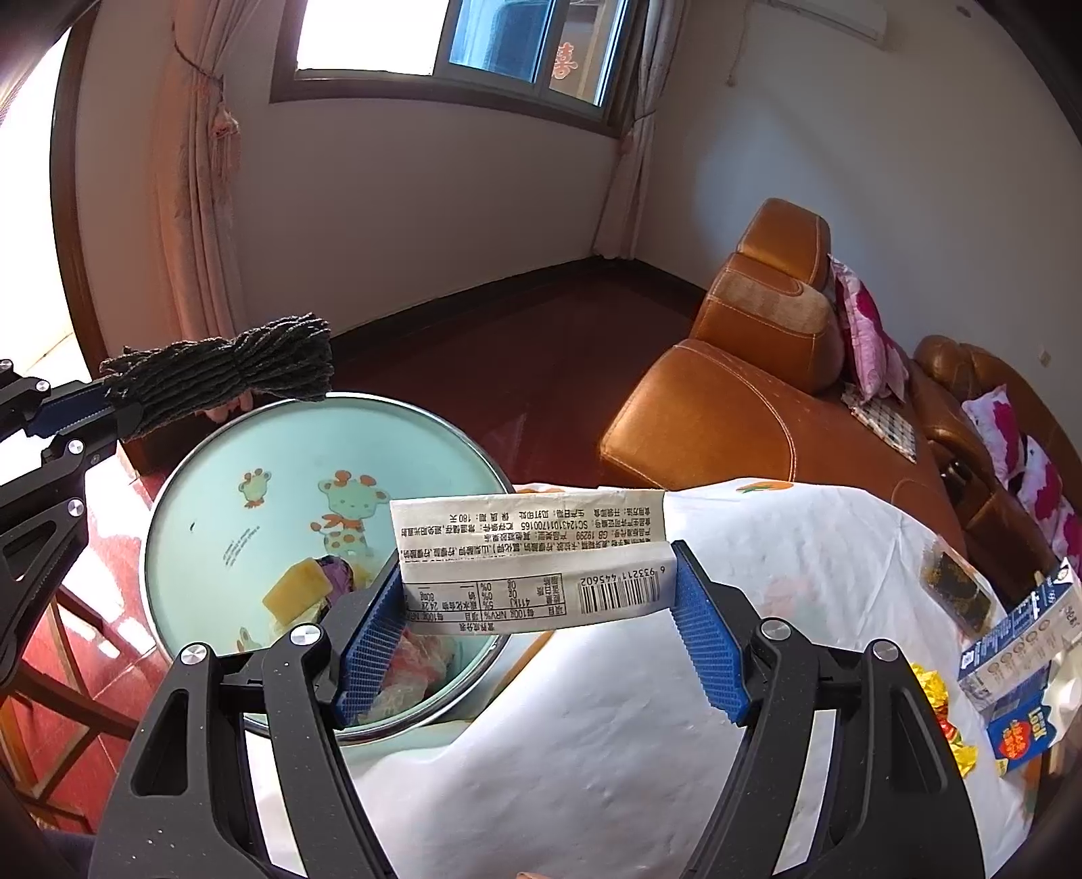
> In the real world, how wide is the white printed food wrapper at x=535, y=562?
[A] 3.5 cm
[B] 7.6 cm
A
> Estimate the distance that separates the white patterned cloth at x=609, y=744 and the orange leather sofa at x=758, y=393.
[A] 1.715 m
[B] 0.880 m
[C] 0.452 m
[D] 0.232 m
B
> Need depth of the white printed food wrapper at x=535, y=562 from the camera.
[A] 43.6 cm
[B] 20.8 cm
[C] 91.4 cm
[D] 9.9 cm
D
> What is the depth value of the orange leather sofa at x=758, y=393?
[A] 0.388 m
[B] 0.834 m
B
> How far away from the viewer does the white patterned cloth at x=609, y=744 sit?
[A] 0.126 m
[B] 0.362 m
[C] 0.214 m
A
